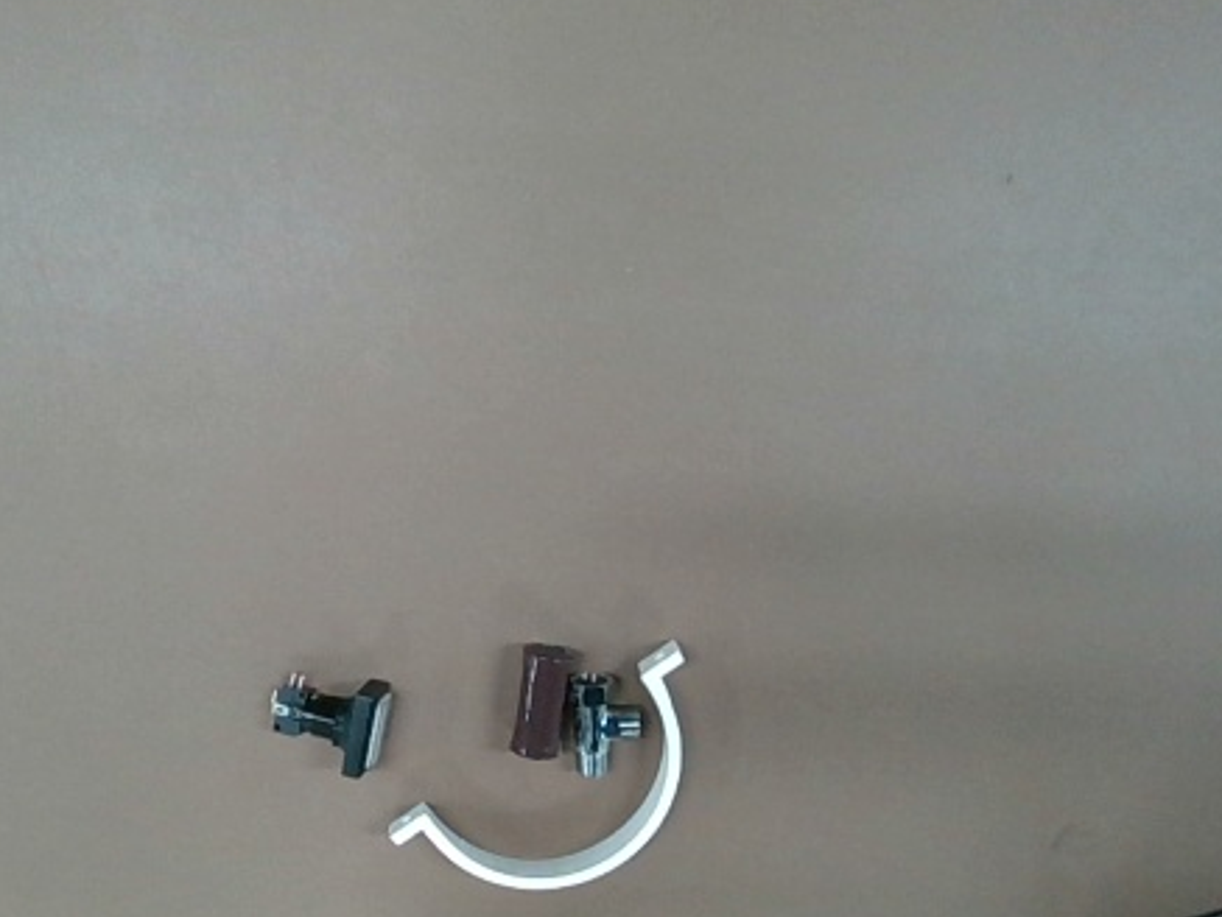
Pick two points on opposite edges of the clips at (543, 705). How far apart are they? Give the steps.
True size: about 6.5 cm
Edge pixels: (536, 760), (552, 646)
Apparent size = sqrt((552 - 536)^2 + (760 - 646)^2) = 115 px
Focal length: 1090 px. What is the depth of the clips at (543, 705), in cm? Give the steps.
Distance from the camera = focal length * true size / apparent size = 1090 * 6.5 / 115 = 61.6 cm
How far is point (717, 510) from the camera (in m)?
0.607
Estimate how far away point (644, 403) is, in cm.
59.4
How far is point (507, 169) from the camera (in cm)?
56.7
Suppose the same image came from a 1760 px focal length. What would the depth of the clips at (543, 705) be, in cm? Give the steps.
Distance from the camera = focal length * true size / apparent size = 1760 * 6.5 / 115 = 99.5 cm
